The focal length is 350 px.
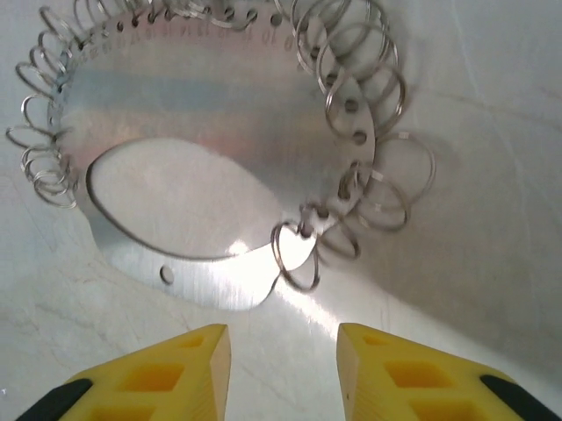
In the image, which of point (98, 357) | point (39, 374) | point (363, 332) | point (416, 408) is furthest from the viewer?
point (39, 374)

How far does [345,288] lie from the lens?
0.373 feet

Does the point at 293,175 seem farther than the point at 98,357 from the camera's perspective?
No

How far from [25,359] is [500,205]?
1.002 feet

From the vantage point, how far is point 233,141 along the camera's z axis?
128 mm

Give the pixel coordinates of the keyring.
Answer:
(211,88)

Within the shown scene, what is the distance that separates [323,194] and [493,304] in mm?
57

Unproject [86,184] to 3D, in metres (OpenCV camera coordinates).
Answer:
(-0.099, -0.014, 0.179)

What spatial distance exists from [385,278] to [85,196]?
15.6 centimetres

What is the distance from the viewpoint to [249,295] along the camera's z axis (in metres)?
0.134

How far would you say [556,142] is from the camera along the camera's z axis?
0.081 meters

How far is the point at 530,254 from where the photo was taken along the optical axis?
0.285 ft

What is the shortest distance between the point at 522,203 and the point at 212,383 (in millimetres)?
86

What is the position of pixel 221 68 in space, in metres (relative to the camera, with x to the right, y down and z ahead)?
(-0.020, -0.053, 0.126)

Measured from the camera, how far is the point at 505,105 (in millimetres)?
85

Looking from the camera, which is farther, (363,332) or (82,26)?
(82,26)

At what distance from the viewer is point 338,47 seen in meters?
0.104

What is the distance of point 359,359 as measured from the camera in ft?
0.230
